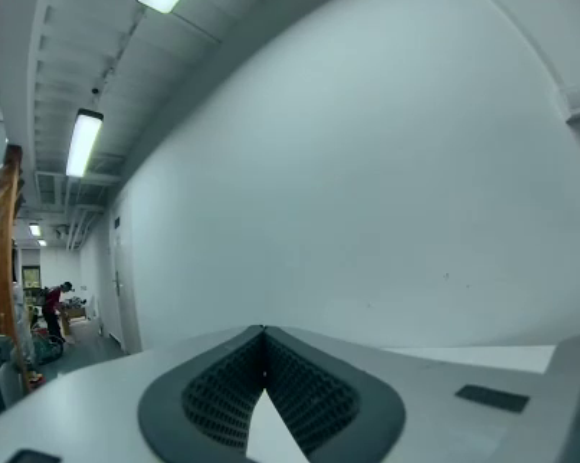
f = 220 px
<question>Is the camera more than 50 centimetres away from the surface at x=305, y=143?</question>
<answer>yes</answer>
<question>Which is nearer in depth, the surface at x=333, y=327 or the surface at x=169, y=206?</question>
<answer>the surface at x=333, y=327</answer>
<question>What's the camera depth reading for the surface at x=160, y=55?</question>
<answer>116.2 centimetres</answer>
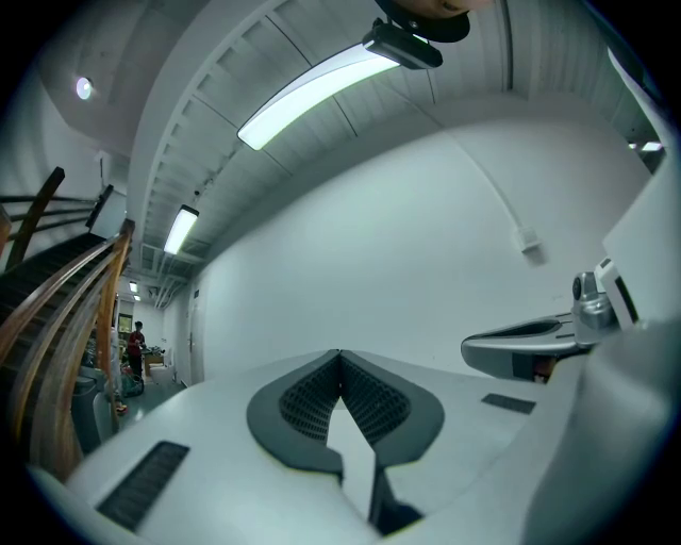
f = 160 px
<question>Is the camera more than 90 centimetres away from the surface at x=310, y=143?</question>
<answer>yes</answer>
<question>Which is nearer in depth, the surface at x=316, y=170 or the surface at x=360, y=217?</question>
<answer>the surface at x=360, y=217</answer>
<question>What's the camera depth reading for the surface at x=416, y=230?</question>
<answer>74.2 centimetres</answer>
